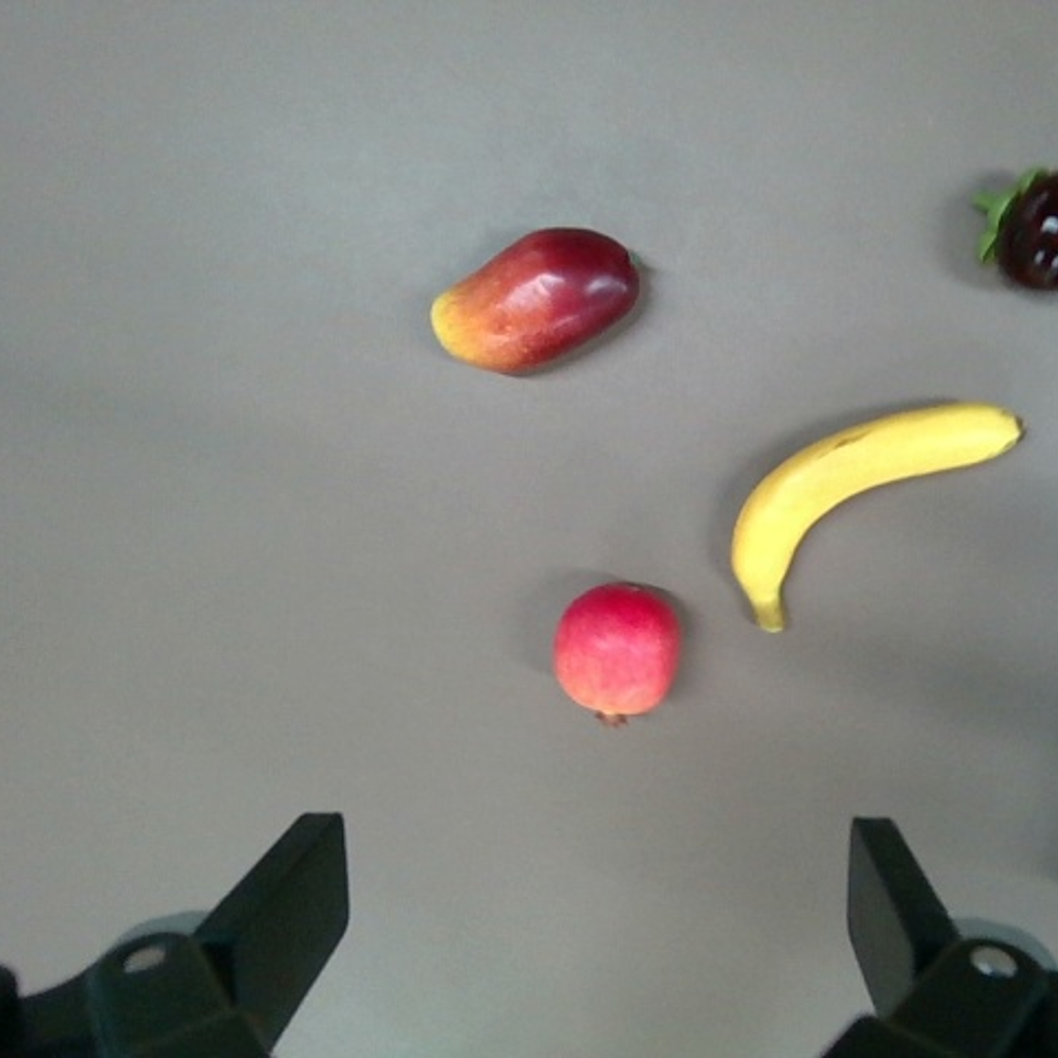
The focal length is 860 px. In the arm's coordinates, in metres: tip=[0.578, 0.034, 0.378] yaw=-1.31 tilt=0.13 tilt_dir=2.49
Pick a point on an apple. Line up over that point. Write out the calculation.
Apple: at (622, 633)
Going straight down, the gripper lands at: (698, 534)
Offset right in the picture ≈ -0.041 m
Offset up in the picture ≈ -0.049 m
Picture right, in the arm's axes = (cos(yaw), sin(yaw)) = (cos(-1.31), sin(-1.31)) = (0.258, -0.966)
Picture up, in the arm's axes = (-sin(yaw), cos(yaw)) = (0.966, 0.258)
Move = offset right × picture right + offset up × picture up = -0.041 × (0.258, -0.966) + (-0.049) × (0.966, 0.258) = (-0.058, 0.027) m
Target = tip + move = (0.578, 0.034) + (-0.058, 0.027) = (0.520, 0.061) m
Length of the move = √((-0.058)² + 0.027²) = 0.064 m
Already lined up (within 0.02 m)? 0.064 ≥ 0.02, so no
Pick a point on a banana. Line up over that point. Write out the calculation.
Banana: at (955, 435)
Going straight down, the gripper lands at: (698, 534)
Offset right in the picture ≈ 0.146 m
Offset up in the picture ≈ 0.062 m
Picture right, in the arm's axes = (cos(yaw), sin(yaw)) = (cos(-1.31), sin(-1.31)) = (0.258, -0.966)
Picture up, in the arm's axes = (-sin(yaw), cos(yaw)) = (0.966, 0.258)
Move = offset right × picture right + offset up × picture up = 0.146 × (0.258, -0.966) + 0.062 × (0.966, 0.258) = (0.098, -0.125) m
Target = tip + move = (0.578, 0.034) + (0.098, -0.125) = (0.676, -0.091) m
Length of the move = √(0.098² + (-0.125)²) = 0.159 m
Already lined up (within 0.02 m)? 0.159 ≥ 0.02, so no
